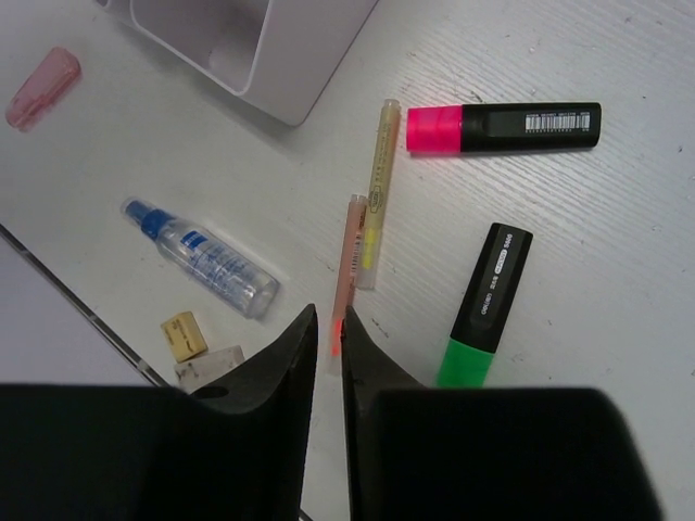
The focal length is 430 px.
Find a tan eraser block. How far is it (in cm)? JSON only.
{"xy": [181, 331], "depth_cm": 31.3}
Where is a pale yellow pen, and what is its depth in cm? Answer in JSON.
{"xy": [387, 135], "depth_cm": 26.6}
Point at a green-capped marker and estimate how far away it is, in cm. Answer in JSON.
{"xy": [474, 341], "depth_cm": 24.6}
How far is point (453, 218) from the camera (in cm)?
26.1
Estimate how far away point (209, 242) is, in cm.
29.3
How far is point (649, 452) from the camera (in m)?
0.032
